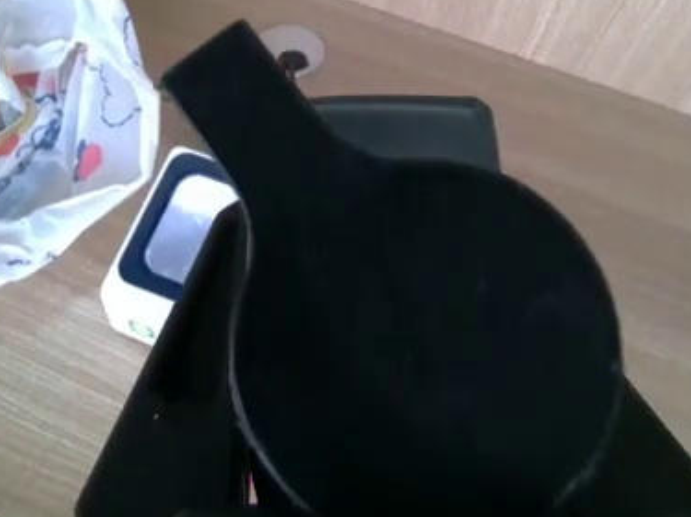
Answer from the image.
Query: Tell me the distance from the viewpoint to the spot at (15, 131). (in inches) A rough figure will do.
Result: 17
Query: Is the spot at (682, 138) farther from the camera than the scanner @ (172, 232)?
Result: Yes
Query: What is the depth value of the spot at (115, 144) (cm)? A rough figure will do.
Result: 40
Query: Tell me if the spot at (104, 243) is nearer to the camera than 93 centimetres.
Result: Yes
